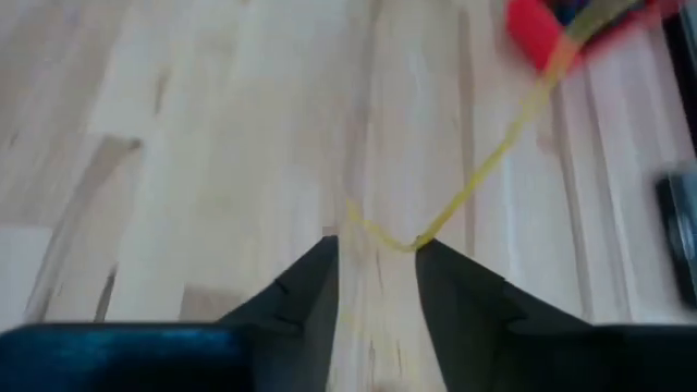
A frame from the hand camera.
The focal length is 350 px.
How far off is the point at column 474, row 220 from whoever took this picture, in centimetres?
about 31.6 cm

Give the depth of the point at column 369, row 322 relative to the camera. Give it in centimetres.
about 26.6 cm

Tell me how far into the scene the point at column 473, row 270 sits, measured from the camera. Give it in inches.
about 3.1 in

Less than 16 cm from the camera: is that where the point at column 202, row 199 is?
no

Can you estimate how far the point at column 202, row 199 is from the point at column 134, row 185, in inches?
about 1.9 in

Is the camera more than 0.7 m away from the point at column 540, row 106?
no

